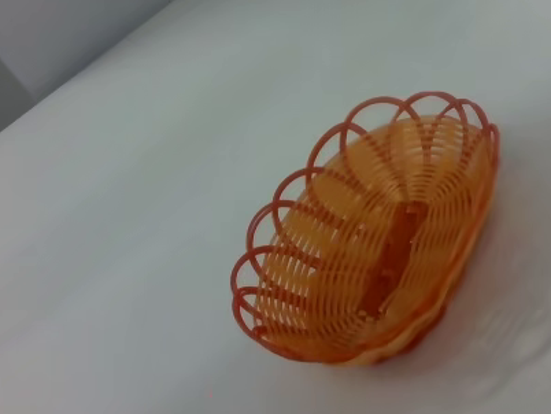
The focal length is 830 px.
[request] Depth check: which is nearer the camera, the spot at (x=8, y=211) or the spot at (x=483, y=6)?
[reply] spot at (x=483, y=6)
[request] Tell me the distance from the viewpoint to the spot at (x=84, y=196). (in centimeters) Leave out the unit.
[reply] 64.8
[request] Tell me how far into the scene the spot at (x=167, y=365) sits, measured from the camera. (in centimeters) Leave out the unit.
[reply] 46.3
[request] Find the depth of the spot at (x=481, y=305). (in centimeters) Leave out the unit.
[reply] 38.3
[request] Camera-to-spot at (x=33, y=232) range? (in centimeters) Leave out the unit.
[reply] 64.6
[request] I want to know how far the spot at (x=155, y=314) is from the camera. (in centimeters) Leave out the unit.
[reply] 50.0
